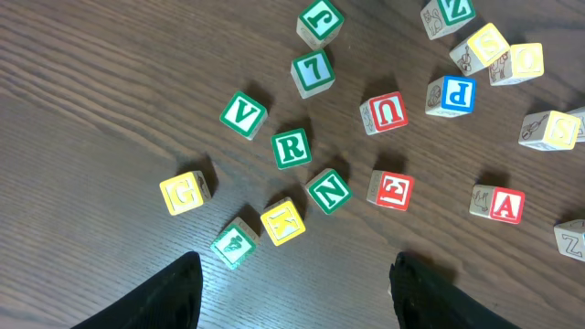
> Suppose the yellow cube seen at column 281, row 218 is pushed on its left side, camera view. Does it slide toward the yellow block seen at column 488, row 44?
yes
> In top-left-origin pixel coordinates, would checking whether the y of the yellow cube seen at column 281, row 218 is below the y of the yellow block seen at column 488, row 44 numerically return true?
no
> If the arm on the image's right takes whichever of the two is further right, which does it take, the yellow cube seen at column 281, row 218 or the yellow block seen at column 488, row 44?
the yellow block
